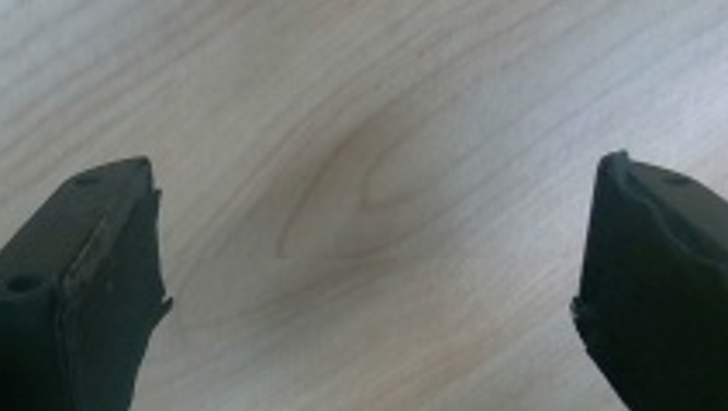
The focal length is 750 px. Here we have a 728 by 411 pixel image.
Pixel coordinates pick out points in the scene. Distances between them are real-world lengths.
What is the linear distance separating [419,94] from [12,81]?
0.280 feet

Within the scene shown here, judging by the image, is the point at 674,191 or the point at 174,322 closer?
the point at 674,191

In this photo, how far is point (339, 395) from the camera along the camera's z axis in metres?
0.17

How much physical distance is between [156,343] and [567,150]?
98mm

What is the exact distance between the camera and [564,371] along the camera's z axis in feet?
0.55

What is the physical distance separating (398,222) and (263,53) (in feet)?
0.15

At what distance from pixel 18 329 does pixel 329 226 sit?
0.09m

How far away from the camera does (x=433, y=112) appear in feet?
0.52

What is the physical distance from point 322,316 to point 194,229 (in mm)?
33

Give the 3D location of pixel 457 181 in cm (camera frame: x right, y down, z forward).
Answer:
(2.0, -0.5, 16.1)

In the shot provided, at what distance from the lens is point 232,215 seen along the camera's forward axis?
0.16m

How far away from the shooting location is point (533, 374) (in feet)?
0.55

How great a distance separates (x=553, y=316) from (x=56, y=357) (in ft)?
0.39

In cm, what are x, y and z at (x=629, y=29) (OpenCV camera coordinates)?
(5.5, -3.7, 16.0)

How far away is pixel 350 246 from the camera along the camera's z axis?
0.16 m

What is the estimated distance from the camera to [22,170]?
0.15m

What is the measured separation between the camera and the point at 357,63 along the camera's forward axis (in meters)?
0.16

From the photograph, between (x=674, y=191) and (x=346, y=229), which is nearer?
(x=674, y=191)

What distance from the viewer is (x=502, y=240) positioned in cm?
16.3

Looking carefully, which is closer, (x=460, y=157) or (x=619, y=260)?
(x=619, y=260)

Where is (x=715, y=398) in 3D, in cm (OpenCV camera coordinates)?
(3.7, 2.1, 8.1)
